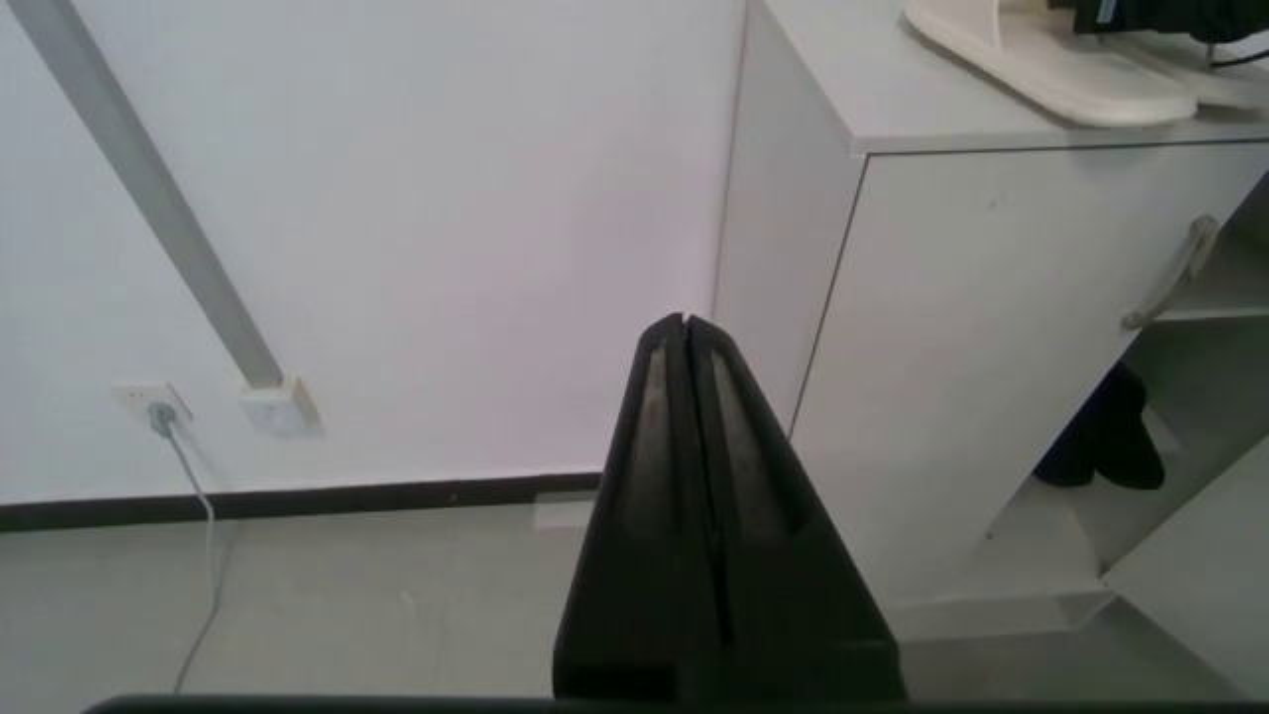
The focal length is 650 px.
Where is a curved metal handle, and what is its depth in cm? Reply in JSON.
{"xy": [1204, 229], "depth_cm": 39.1}
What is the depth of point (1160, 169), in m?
0.358
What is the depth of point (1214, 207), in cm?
38.6
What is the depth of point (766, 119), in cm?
49.8
